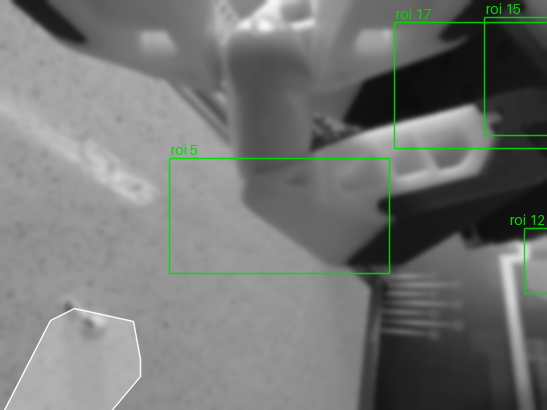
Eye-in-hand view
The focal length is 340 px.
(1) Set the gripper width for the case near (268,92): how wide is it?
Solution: 0.022m
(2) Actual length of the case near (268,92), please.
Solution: 0.037m
